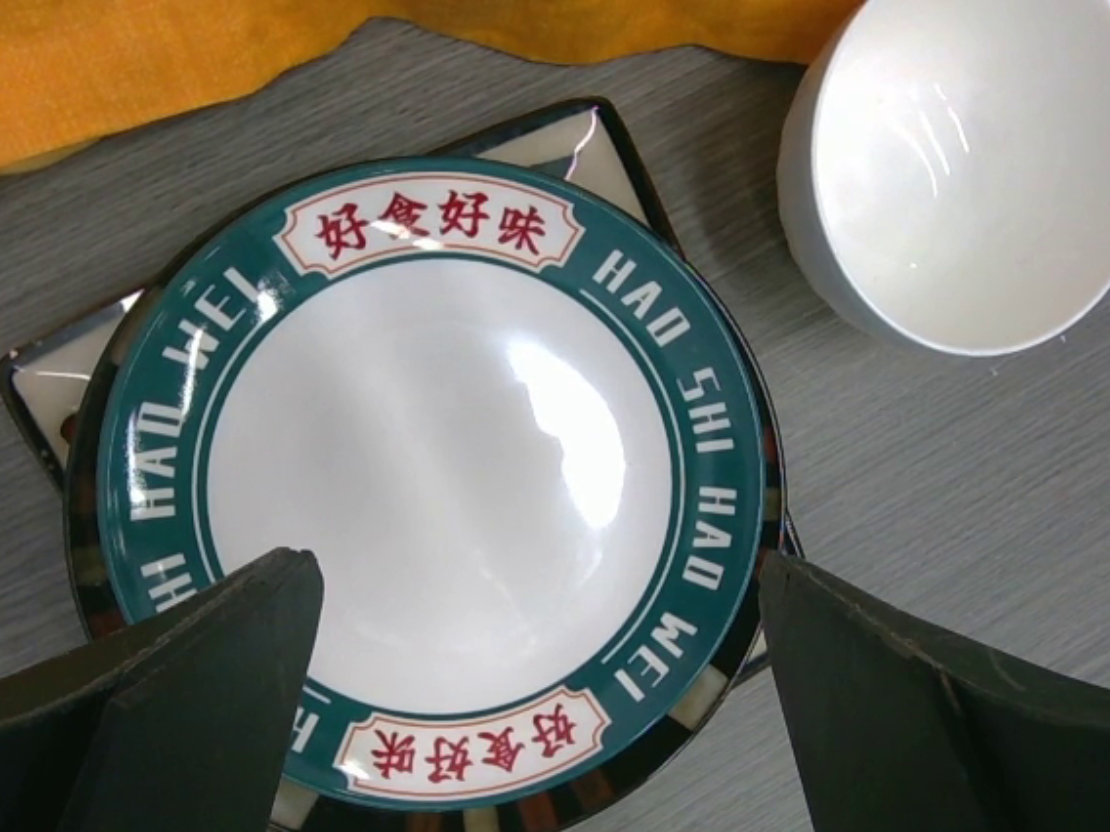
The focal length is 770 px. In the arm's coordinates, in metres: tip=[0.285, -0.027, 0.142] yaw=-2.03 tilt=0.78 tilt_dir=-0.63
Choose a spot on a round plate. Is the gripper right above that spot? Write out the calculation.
Round plate: at (524, 389)
Spot straight below the gripper: (487, 494)
Gap right in the image: about 0.012 m
Gap up in the image: about 0.034 m
Image right, in the arm's axes = (cos(yaw), sin(yaw)) = (cos(-2.03), sin(-2.03)) = (-0.443, -0.896)
Image up, in the arm's axes = (-sin(yaw), cos(yaw)) = (0.896, -0.443)
Move = gap right * image right + gap up * image up = 0.012 * (-0.443, -0.896) + 0.034 * (0.896, -0.443) = (0.025, -0.026) m
Target = tip + move = (0.285, -0.027) + (0.025, -0.026) = (0.310, -0.053) m
Distance to move = sqrt(0.025^2 + (-0.026)^2) = 0.036 m
Lined up (within 0.02 m)? 0.036 >= 0.02, so no
